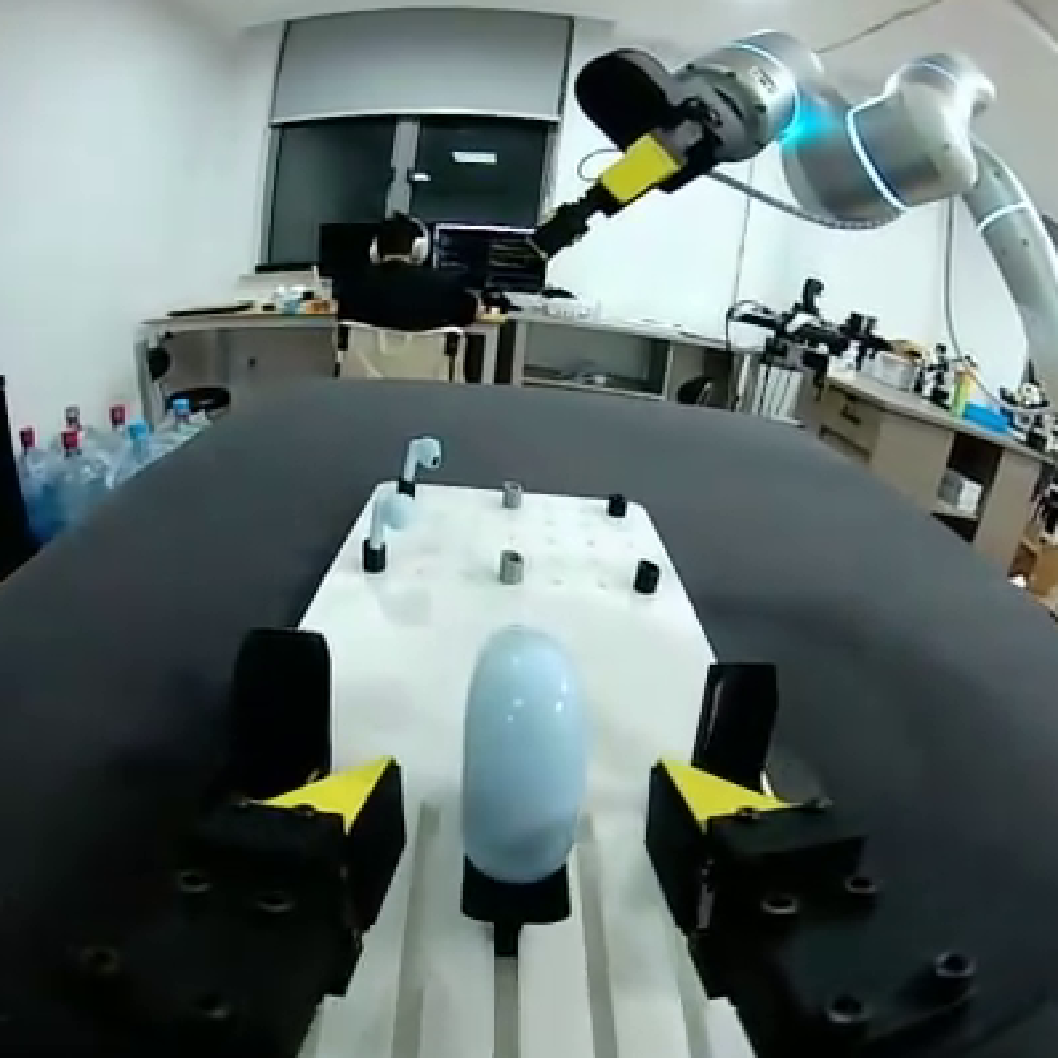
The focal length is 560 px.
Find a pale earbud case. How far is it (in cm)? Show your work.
Location: (522, 729)
Opposite edges: (464, 752), (589, 758)
Apparent span = √((589 - 464)² + (758 - 752)²) = 125 px
Actual span ≈ 2.3 cm
Distance from the camera = focal length · actual span / apparent span = 560 · 2.3 / 125 = 10.3 cm
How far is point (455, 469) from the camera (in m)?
0.39
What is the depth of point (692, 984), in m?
0.09
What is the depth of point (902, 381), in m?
2.09
